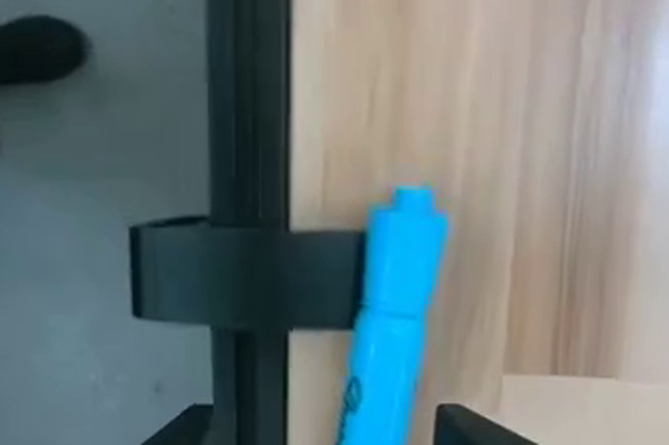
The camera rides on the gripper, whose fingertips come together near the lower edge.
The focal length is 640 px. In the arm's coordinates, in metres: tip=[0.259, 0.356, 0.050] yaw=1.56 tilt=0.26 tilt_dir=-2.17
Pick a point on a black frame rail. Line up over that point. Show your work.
Black frame rail: pixel (246, 155)
Where the gripper would land: (347, 357)
Offset right in the picture ≈ -0.027 m
Offset up in the picture ≈ 0.047 m
Picture right, in the arm's axes = (cos(yaw), sin(yaw)) = (cos(1.56), sin(1.56)) = (0.011, 1.000)
Picture up, in the arm's axes = (-sin(yaw), cos(yaw)) = (-1.000, 0.011)
Move = offset right × picture right + offset up × picture up = -0.027 × (0.011, 1.000) + 0.047 × (-1.000, 0.011) = (-0.047, -0.026) m
New position = tip + move = (0.259, 0.356) + (-0.047, -0.026) = (0.212, 0.330) m
Length of the move = √((-0.047)² + (-0.026)²) = 0.054 m
Already lined up (within 0.02 m)? 0.054 ≥ 0.02, so no
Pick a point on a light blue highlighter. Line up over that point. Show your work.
Light blue highlighter: pixel (373, 424)
Where the gripper would land: (347, 357)
Offset right in the picture ≈ 0.007 m
Offset up in the picture ≈ -0.015 m
Picture right, in the arm's axes = (cos(yaw), sin(yaw)) = (cos(1.56), sin(1.56)) = (0.011, 1.000)
Picture up, in the arm's axes = (-sin(yaw), cos(yaw)) = (-1.000, 0.011)
Move = offset right × picture right + offset up × picture up = 0.007 × (0.011, 1.000) + (-0.015) × (-1.000, 0.011) = (0.015, 0.007) m
New position = tip + move = (0.259, 0.356) + (0.015, 0.007) = (0.274, 0.363) m
Length of the move = √(0.015² + 0.007²) = 0.017 m
Already lined up (within 0.02 m)? 0.017 < 0.02, so yes
